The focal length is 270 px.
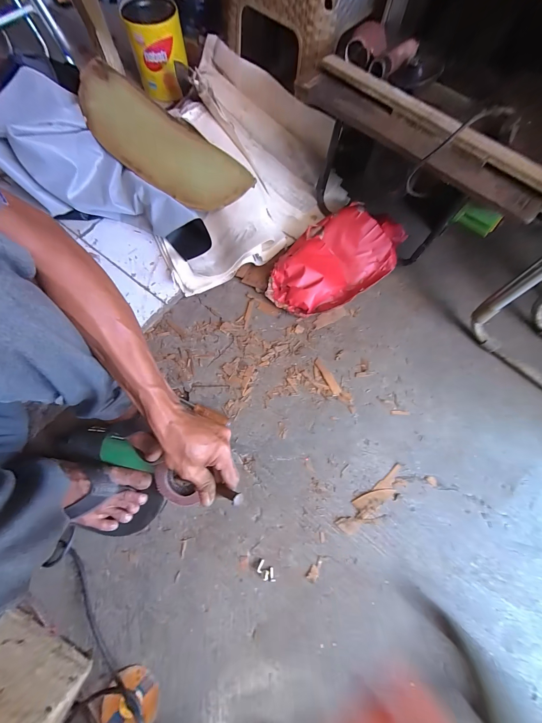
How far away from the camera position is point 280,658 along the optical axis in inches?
16.56

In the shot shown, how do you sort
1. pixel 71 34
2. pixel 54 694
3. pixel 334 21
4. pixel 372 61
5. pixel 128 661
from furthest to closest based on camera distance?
pixel 71 34, pixel 334 21, pixel 372 61, pixel 128 661, pixel 54 694

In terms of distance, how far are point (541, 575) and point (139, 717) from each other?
0.685 m

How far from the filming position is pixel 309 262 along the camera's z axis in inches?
24.88

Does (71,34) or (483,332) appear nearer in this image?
(483,332)

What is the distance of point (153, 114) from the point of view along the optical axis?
1.884ft

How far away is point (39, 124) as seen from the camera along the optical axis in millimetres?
533

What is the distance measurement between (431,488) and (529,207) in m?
0.513

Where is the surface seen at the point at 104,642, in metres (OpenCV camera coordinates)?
(-0.262, 0.441, 0.418)

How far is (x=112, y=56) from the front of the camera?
2.341ft

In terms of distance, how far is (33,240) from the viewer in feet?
0.805

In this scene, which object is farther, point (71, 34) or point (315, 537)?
point (71, 34)

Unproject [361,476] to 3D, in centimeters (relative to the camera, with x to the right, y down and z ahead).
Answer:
(17.5, 22.2, 51.3)

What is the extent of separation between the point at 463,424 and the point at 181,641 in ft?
2.124

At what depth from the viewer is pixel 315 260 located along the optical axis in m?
0.635

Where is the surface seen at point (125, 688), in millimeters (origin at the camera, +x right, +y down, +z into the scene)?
(-214, 479, 389)

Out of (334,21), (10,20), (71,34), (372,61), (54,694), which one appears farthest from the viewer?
(71,34)

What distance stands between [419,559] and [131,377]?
564 millimetres

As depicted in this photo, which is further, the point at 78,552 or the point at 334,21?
the point at 334,21

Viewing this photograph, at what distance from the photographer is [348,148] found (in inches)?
23.58

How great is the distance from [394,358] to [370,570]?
0.405 metres

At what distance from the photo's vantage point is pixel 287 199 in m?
0.709

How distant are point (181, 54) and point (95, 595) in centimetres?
123.5
